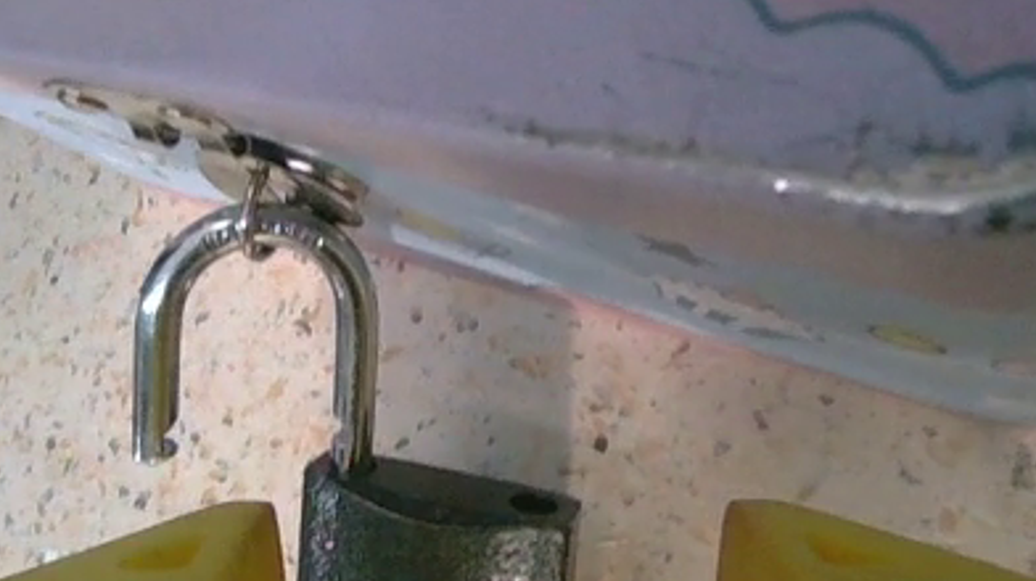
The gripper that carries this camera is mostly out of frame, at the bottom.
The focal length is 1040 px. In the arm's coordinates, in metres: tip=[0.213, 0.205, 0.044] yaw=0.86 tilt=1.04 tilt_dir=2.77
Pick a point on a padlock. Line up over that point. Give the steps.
Padlock: at (437, 571)
Where the gripper would land: (565, 571)
Error right in the picture ≈ -0.011 m
Error up in the picture ≈ -0.001 m
Picture right, in the arm's axes = (cos(yaw), sin(yaw)) = (cos(0.86), sin(0.86)) = (0.652, 0.758)
Picture up, in the arm's axes = (-sin(yaw), cos(yaw)) = (-0.758, 0.652)
Move = error right × picture right + error up × picture up = -0.011 × (0.652, 0.758) + (-0.001) × (-0.758, 0.652) = (-0.006, -0.009) m
New position = tip + move = (0.213, 0.205) + (-0.006, -0.009) = (0.207, 0.196) m
Length of the move = √((-0.006)² + (-0.009)²) = 0.011 m
Lined up to begin with (within 0.02 m)? 0.011 < 0.02, so yes
